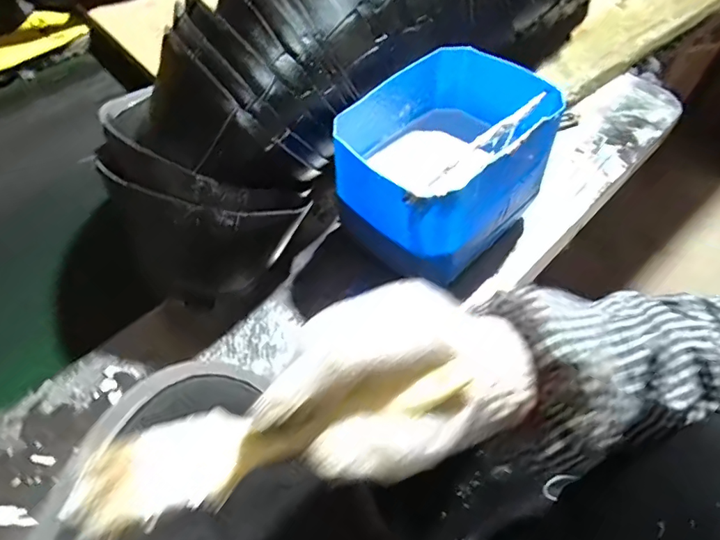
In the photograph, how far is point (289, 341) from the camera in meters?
0.44

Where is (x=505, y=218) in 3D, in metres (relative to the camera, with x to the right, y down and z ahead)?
(0.133, -0.047, 0.461)

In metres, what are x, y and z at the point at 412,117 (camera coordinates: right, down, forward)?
(0.054, -0.157, 0.519)

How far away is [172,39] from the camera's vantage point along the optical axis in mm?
402

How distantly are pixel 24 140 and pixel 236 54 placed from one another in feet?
1.41

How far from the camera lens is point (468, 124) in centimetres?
53.1

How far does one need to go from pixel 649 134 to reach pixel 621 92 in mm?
76

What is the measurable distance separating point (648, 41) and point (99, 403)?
82.1 cm

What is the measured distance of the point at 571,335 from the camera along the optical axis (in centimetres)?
25.2

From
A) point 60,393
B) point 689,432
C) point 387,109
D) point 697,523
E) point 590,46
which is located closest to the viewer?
point 697,523

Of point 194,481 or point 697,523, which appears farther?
point 697,523

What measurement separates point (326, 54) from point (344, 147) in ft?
0.26

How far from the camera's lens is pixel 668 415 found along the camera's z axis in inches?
10.66

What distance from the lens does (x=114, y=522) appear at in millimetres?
208

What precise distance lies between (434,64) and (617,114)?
285mm

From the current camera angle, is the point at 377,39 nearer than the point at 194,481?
No

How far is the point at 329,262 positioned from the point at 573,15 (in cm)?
50.7

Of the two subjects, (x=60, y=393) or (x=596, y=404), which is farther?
(x=60, y=393)

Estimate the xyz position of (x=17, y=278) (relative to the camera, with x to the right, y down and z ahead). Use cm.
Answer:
(-45.3, 1.2, 66.9)

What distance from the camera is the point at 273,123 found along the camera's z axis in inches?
15.62

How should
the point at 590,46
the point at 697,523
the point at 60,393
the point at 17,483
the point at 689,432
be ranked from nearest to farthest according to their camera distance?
1. the point at 697,523
2. the point at 689,432
3. the point at 17,483
4. the point at 60,393
5. the point at 590,46

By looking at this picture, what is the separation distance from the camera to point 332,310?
0.25 m

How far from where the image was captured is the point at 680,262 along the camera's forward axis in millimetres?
1411
